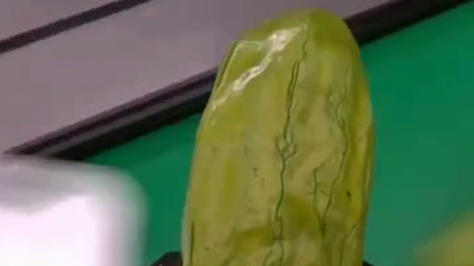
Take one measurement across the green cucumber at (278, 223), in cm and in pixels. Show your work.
Real size ~ 3.5 cm
Edges: (184, 217), (365, 229)
Size in pixels = sqrt((365 - 184)**2 + (229 - 217)**2) = 181 px
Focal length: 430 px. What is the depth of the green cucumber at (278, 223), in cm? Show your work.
Distance = focal length * real size / size in pixels = 430 * 3.5 / 181 = 8.3 cm
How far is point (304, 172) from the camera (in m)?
0.08
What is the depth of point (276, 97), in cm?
8.4
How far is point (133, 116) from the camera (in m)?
0.34
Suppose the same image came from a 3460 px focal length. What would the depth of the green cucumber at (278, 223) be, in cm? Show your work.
Distance = focal length * real size / size in pixels = 3460 * 3.5 / 181 = 66.9 cm
